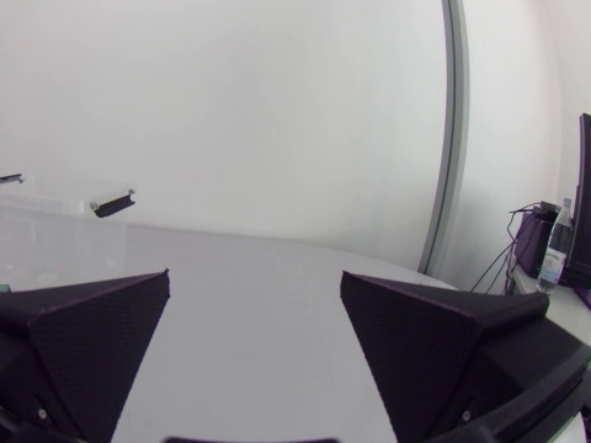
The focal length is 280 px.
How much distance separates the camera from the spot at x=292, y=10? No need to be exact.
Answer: Approx. 659 mm
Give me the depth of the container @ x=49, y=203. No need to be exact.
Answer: Approx. 235 mm
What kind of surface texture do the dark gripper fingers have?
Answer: A fine textured grid
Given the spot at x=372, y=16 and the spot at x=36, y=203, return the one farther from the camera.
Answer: The spot at x=372, y=16
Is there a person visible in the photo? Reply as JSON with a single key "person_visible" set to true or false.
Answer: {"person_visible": false}
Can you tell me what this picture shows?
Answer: Two dark gripper fingers reach over a plain white table, with a clear plastic bin on the left and a bottle, cables and dark equipment on the right, in front of a white wall.
